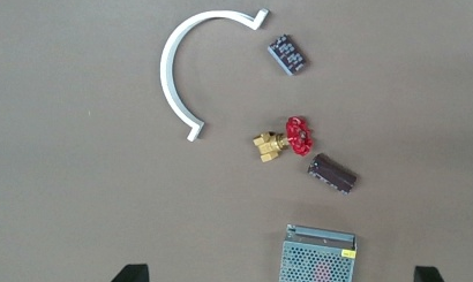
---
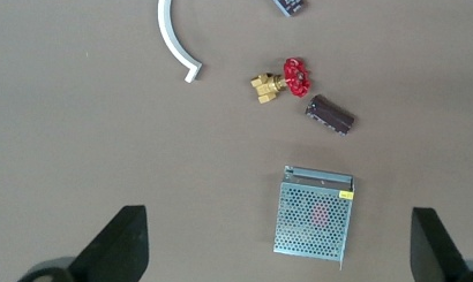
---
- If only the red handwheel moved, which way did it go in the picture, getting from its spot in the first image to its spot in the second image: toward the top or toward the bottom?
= toward the top
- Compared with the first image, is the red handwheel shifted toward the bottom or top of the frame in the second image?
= top
